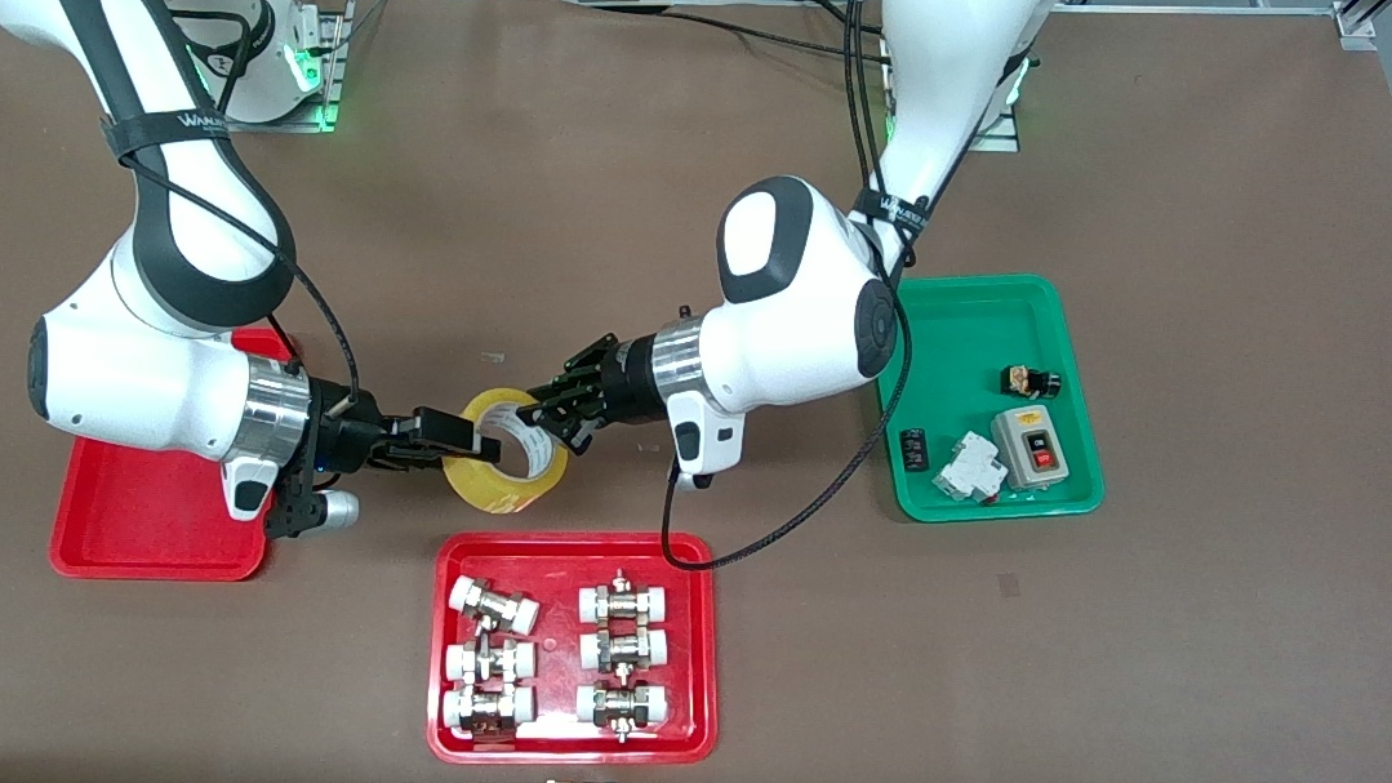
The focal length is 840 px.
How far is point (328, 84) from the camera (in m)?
1.298
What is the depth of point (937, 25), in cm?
60.7
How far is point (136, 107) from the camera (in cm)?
53.1
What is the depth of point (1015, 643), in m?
1.023
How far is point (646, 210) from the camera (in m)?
1.220
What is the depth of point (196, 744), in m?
0.989
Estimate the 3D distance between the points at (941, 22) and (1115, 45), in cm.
95.9
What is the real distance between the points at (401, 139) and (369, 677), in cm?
77.3
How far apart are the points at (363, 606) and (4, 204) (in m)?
0.817
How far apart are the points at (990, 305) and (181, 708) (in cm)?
116.3
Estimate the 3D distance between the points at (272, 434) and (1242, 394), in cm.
121.9
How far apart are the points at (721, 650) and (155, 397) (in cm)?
69.6
